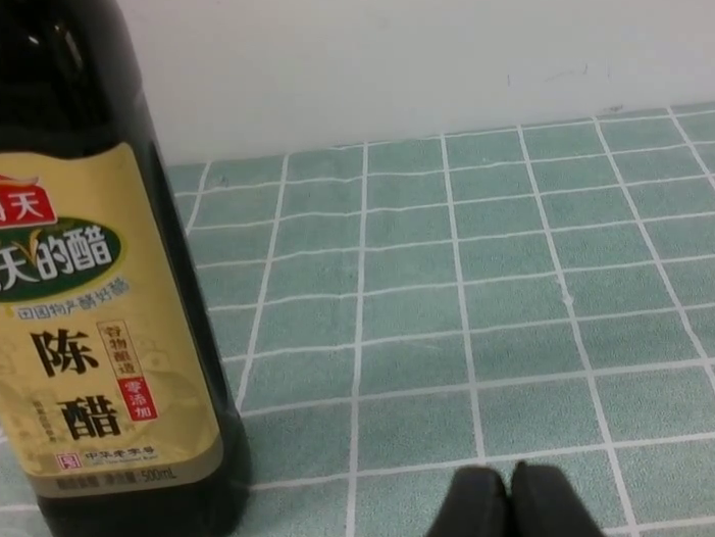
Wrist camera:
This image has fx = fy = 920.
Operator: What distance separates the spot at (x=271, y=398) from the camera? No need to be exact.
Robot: 37 centimetres or so.
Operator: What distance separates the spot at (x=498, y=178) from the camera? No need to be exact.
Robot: 49 centimetres or so.
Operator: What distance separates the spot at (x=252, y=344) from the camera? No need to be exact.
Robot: 40 centimetres or so.
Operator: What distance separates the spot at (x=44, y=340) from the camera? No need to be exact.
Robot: 25 centimetres or so.
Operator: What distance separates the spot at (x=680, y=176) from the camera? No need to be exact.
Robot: 46 centimetres or so.
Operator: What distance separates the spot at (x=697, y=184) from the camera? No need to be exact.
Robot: 45 centimetres or so.
